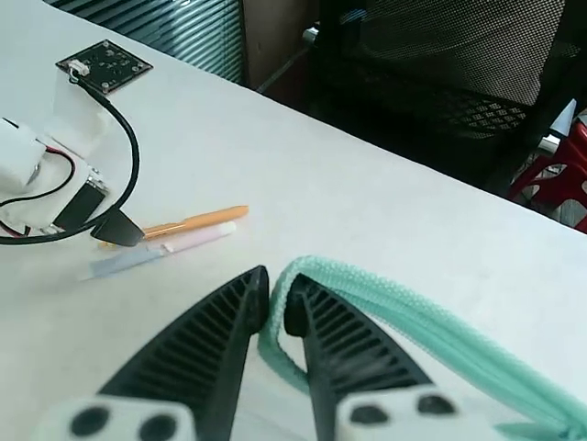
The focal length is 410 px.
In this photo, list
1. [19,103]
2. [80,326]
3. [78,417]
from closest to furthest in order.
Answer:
[78,417] < [80,326] < [19,103]

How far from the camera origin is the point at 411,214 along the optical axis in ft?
1.387

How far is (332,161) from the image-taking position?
45.0 centimetres

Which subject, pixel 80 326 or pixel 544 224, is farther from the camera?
pixel 544 224

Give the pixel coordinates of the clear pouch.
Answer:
[385,308]

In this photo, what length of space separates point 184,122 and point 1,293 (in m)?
0.234

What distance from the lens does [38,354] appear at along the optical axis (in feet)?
0.964

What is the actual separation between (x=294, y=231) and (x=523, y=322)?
0.220m

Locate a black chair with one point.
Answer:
(440, 74)

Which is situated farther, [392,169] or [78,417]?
[392,169]

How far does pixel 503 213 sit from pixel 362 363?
408mm

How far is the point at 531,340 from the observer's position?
0.362m

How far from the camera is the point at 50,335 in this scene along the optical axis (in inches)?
11.89

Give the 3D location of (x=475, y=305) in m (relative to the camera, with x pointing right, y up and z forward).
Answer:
(0.155, -0.076, 0.373)

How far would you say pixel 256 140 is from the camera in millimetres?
450

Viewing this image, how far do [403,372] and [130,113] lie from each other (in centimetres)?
43.7

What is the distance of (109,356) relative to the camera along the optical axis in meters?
0.299

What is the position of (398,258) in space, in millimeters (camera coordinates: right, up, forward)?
(89, -35, 389)

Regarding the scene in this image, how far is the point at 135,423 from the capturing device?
72 millimetres
